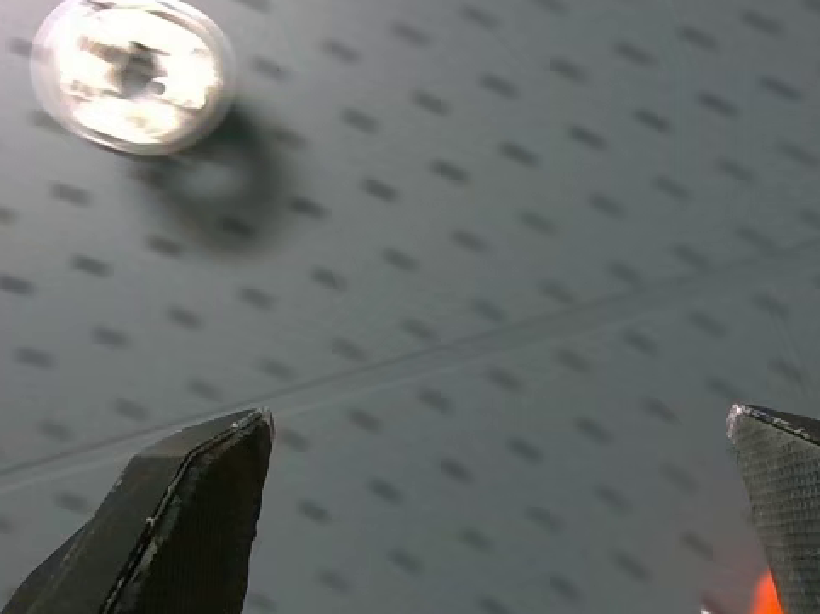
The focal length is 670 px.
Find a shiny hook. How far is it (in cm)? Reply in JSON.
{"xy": [133, 67], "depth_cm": 21.7}
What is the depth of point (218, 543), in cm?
8.2
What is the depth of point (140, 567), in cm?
6.5
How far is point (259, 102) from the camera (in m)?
0.23
